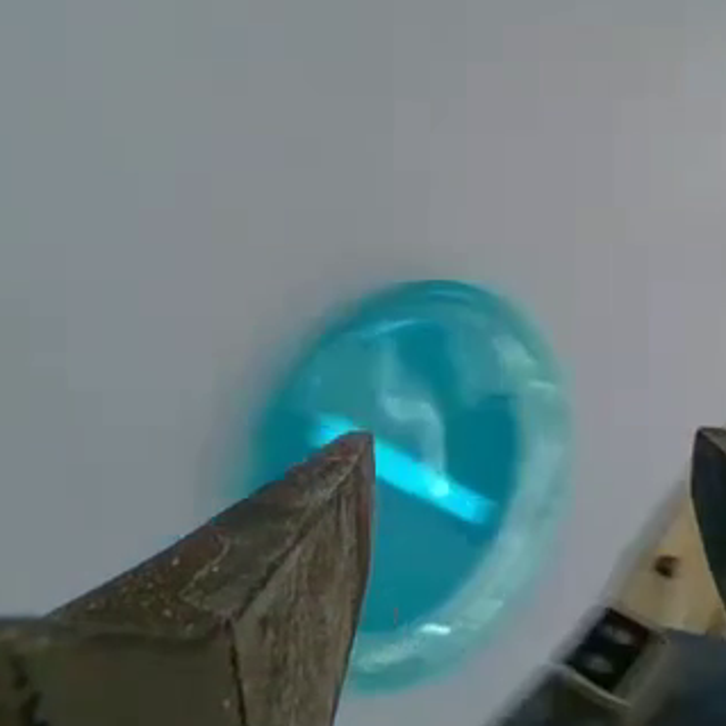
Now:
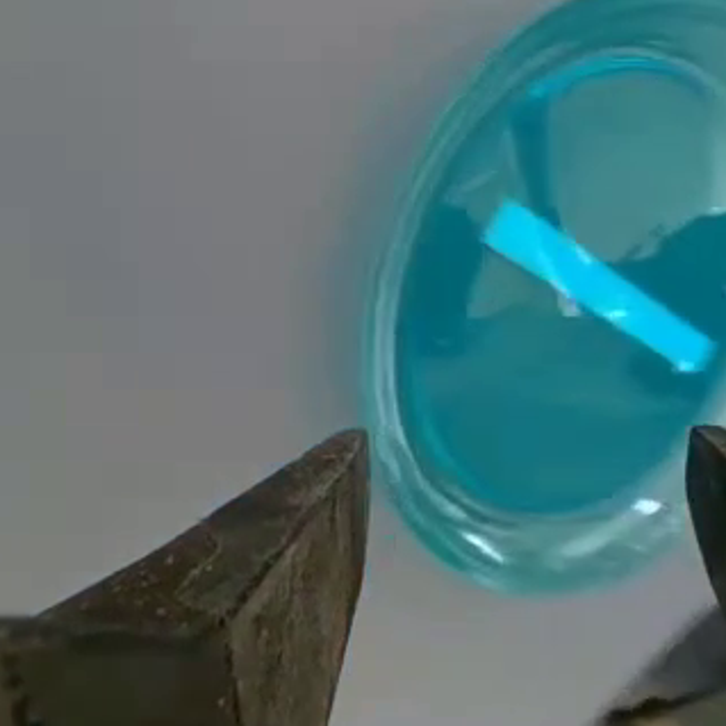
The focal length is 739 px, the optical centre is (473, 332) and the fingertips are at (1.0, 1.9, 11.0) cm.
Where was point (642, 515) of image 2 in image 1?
[436, 635]
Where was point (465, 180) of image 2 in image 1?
[299, 396]
